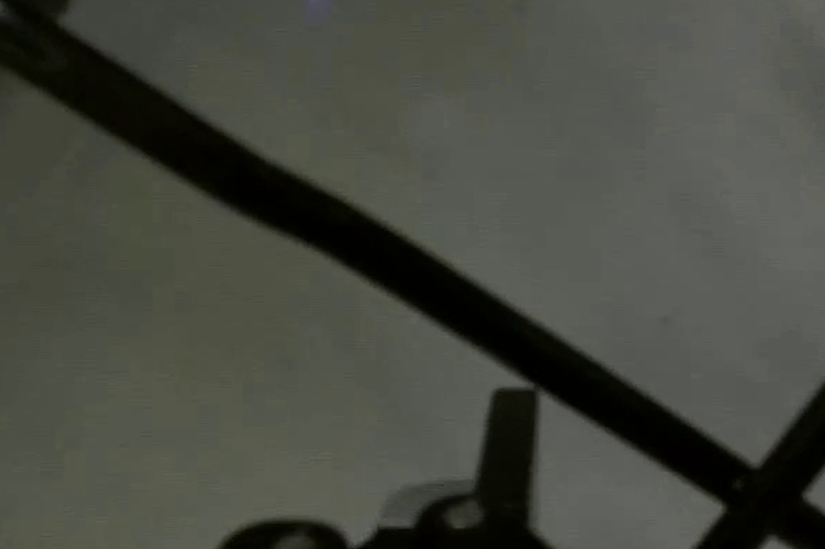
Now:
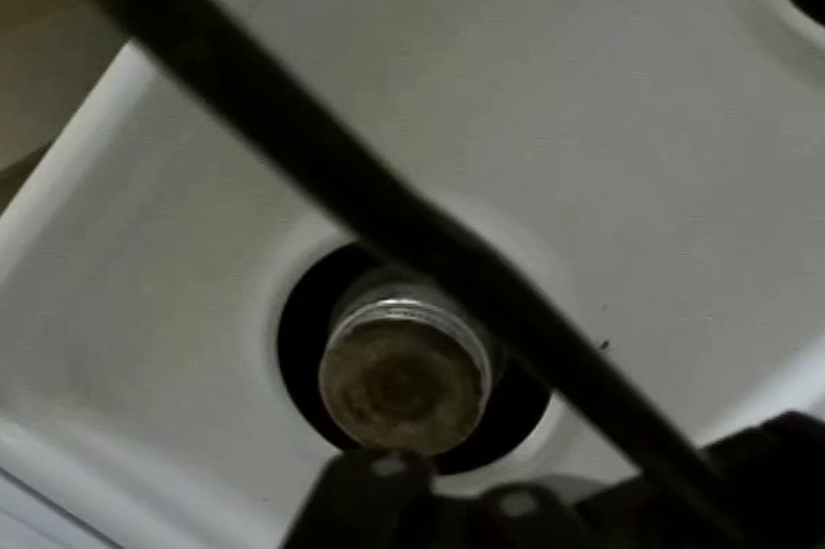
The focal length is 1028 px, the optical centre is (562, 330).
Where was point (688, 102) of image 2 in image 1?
[747, 298]
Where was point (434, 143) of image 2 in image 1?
[281, 460]
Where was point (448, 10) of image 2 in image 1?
hidden
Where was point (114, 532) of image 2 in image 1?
out of view
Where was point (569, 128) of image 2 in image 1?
hidden
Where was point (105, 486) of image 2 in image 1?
out of view
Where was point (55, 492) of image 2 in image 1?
out of view
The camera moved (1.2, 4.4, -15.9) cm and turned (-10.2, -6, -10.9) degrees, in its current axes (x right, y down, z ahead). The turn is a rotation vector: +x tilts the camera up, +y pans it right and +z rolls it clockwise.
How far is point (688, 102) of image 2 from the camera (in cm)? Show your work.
Same point in image 1: (747, 298)
Lens distortion: small
Corrected for the turn = (747, 298) rotated by (10.2, 6, 10.9) degrees = (886, 158)
Parallax in x = 886 - 688 = 198 px
Pixels from centre = 886 - 562 = 324 px
Depth = (focal length × move right - pixels from centre × move ahead) / parallax = (1028 × 1.2 - 324 × (-15.9)) / 198 = (1233.6 - (-5151.6)) / 198 = 6385.2 / 198 = 32.2 cm
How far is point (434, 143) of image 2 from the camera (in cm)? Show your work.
Same point in image 1: (281, 460)
Lens distortion: small
Corrected for the turn = (281, 460) rotated by (10.2, 6, 10.9) degrees = (392, 232)
Parallax in y = 232 - 143 = 89 px
Pixels from centre = 232 - 330 = -98 px
Depth = (focal length × move down - pixels from centre × move ahead) / parallax = (1028 × 4.4 - (-98) × (-15.9)) / 89 = (4523.2 - 1558.2) / 89 = 2965 / 89 = 33.3 cm
